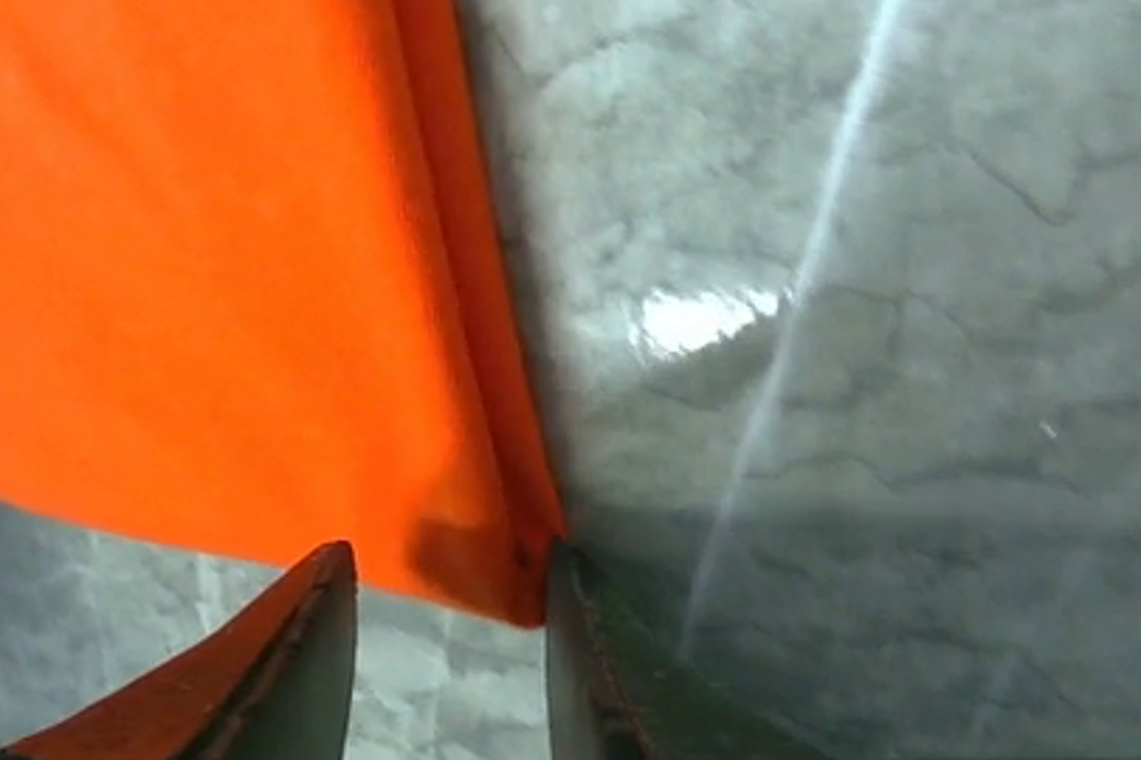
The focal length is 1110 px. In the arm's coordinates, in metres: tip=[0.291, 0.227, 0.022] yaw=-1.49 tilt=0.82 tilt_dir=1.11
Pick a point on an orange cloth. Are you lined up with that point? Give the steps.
Orange cloth: pixel (105, 35)
Going straight down, the gripper lands at: (451, 571)
Offset right in the image ≈ -0.063 m
Offset up in the image ≈ 0.064 m
Image right, in the arm's axes = (cos(yaw), sin(yaw)) = (cos(-1.49), sin(-1.49)) = (0.081, -0.997)
Image up, in the arm's axes = (-sin(yaw), cos(yaw)) = (0.997, 0.081)
Move = offset right × image right + offset up × image up = -0.063 × (0.081, -0.997) + 0.064 × (0.997, 0.081) = (0.059, 0.068) m
Target = tip + move = (0.291, 0.227) + (0.059, 0.068) = (0.350, 0.295) m
Distance to move = √(0.059² + 0.068²) = 0.090 m
Lined up (within 0.02 m)? 0.090 ≥ 0.02, so no
